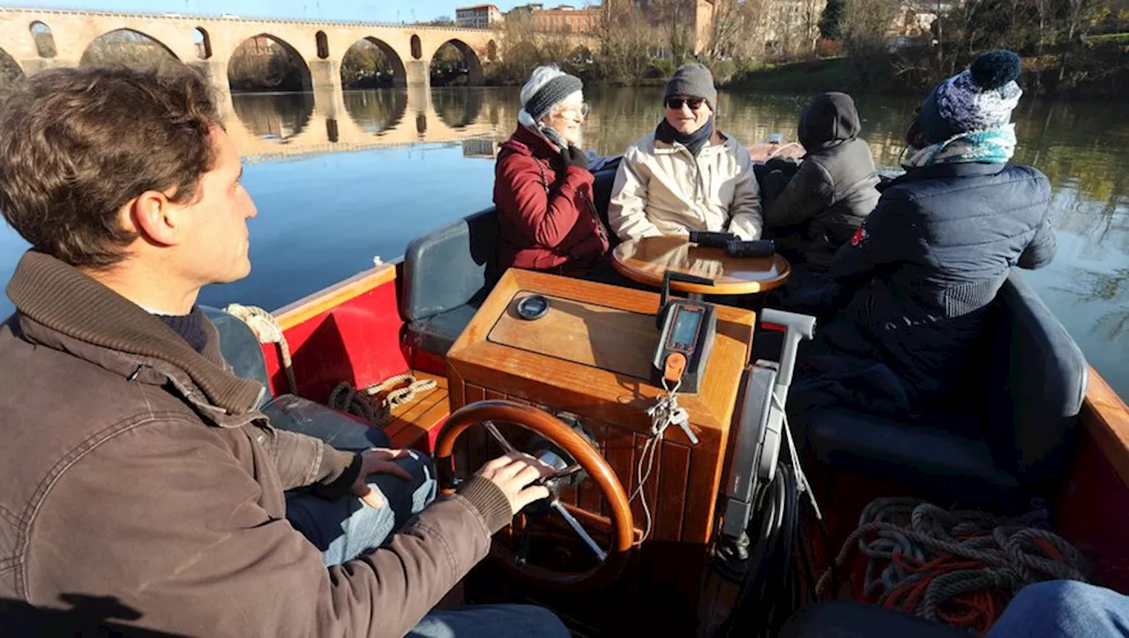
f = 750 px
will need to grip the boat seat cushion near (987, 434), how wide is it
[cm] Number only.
56

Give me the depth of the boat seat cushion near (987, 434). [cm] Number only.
165

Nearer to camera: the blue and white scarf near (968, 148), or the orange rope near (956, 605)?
orange rope

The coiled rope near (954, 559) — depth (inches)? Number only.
56

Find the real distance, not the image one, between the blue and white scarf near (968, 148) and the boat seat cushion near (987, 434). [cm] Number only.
62

